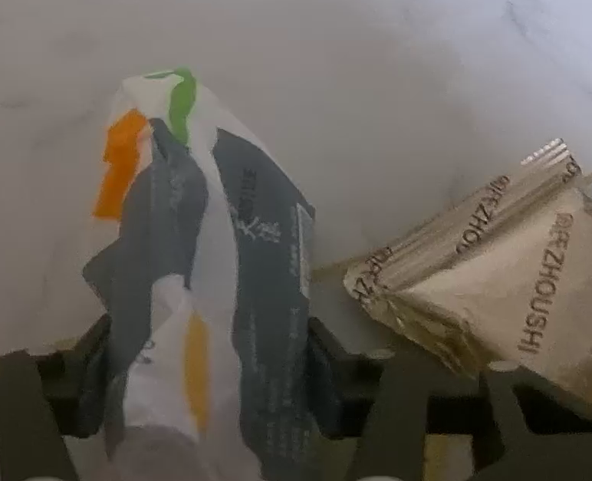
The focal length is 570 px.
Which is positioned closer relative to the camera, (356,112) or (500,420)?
(500,420)

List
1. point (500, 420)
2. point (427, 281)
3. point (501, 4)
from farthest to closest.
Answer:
point (501, 4) → point (427, 281) → point (500, 420)

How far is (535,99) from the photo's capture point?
0.27 metres

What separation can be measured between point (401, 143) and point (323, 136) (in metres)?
0.03

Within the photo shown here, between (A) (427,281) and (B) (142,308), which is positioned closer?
(B) (142,308)

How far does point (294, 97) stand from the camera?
24.8 centimetres

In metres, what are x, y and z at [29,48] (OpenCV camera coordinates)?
(-0.139, -0.100, 0.267)

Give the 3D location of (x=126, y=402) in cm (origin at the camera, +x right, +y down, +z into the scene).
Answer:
(-2.9, 2.9, 9.5)

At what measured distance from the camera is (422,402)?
8.8 centimetres

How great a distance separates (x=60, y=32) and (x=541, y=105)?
0.25m

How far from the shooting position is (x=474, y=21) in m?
0.29

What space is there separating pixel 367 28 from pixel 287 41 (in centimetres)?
4.3

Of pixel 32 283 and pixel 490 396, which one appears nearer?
pixel 490 396

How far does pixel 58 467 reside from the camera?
0.07 m

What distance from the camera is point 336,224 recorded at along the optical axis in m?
0.22

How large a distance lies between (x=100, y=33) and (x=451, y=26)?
0.19m

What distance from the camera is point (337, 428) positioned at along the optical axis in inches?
4.04

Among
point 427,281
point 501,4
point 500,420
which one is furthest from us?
point 501,4

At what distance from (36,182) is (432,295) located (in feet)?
0.56

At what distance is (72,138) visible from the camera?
9.70 inches

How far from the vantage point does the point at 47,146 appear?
24.2cm

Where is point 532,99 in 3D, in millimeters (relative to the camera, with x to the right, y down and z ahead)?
(121, -68, 267)

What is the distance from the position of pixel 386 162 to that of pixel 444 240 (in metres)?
0.04
